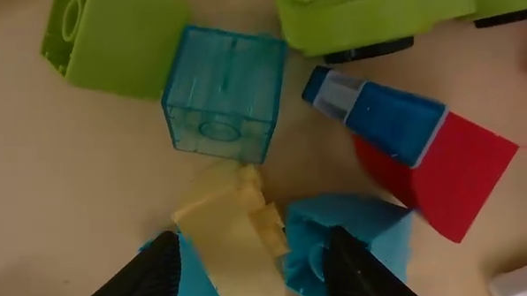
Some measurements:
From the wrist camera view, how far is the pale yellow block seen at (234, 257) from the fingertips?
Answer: 1.0 centimetres.
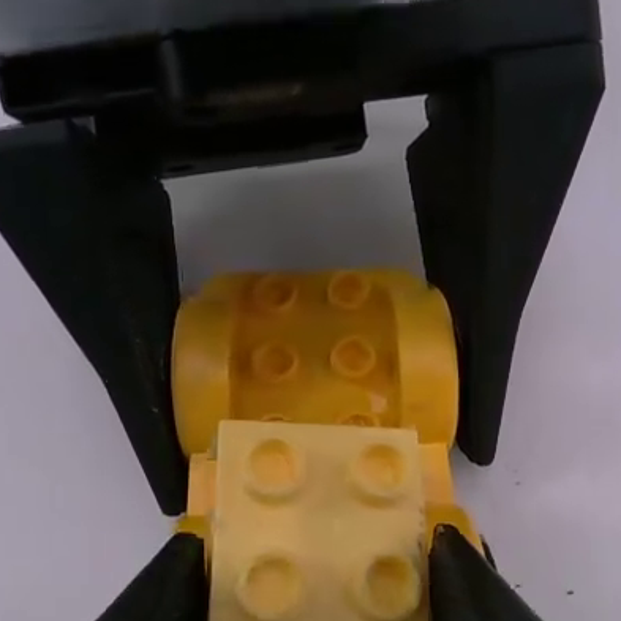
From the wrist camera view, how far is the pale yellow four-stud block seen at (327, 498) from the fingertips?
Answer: 1.2 centimetres.
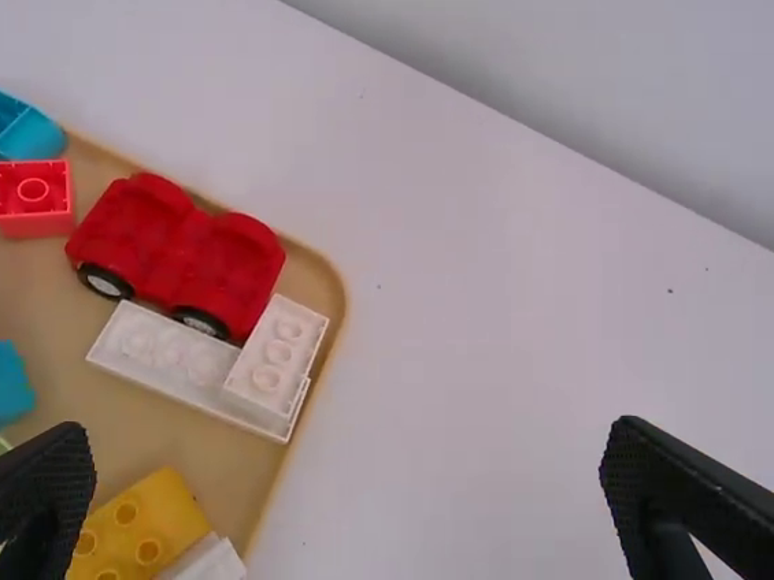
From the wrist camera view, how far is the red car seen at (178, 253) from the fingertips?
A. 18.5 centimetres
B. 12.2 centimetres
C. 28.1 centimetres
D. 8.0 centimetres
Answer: A. 18.5 centimetres
